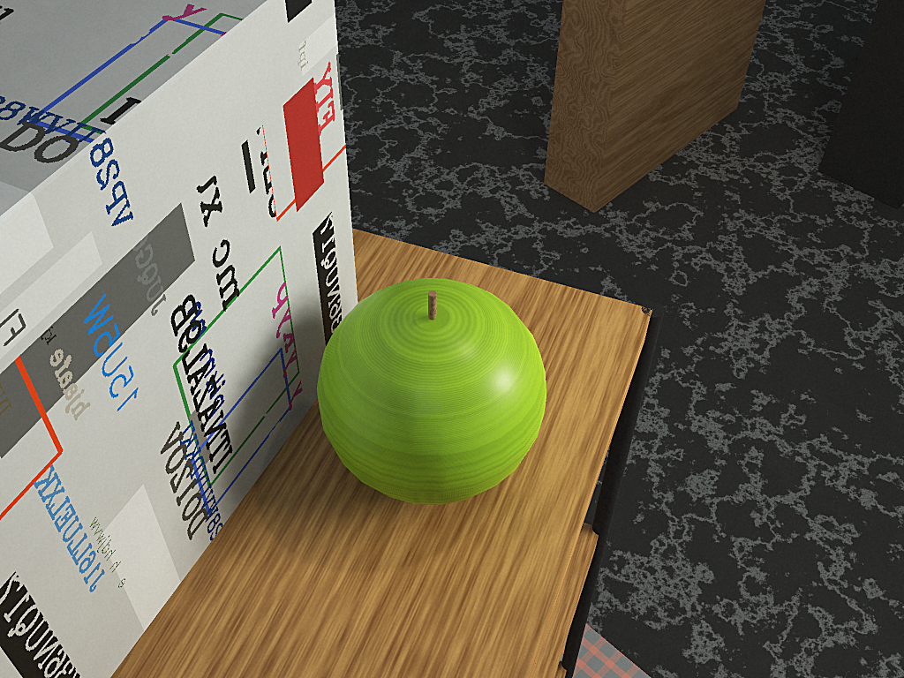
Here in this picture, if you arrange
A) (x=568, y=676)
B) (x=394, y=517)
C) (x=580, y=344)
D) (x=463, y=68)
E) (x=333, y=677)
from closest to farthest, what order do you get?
(x=333, y=677) < (x=394, y=517) < (x=580, y=344) < (x=568, y=676) < (x=463, y=68)

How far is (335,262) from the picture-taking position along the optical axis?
339 mm

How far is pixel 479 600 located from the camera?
0.31 meters

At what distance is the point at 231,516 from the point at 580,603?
30.4 centimetres

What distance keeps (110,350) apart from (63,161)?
0.171ft

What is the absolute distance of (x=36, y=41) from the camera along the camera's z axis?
0.770 feet

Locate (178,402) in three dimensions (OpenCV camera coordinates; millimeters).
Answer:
(-77, 18, 274)

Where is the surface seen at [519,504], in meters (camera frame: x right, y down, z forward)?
(0.023, 0.057, 0.335)

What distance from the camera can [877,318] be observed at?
189.4 centimetres

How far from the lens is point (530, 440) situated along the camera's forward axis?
0.31m

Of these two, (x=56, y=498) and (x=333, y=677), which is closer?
(x=56, y=498)

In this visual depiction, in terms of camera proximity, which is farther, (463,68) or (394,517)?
(463,68)

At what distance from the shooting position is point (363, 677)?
29.2 cm

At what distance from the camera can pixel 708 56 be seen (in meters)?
2.09

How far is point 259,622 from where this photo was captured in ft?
1.00

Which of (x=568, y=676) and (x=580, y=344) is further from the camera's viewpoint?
(x=568, y=676)

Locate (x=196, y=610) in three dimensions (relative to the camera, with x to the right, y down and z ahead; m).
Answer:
(-0.080, 0.085, 0.306)

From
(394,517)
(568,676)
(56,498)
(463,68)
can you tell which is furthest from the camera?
(463,68)

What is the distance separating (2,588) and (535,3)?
105.58 inches

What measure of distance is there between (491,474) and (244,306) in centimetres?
9.1

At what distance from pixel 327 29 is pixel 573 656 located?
466mm

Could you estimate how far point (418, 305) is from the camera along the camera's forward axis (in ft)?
0.99

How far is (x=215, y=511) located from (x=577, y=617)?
330 mm
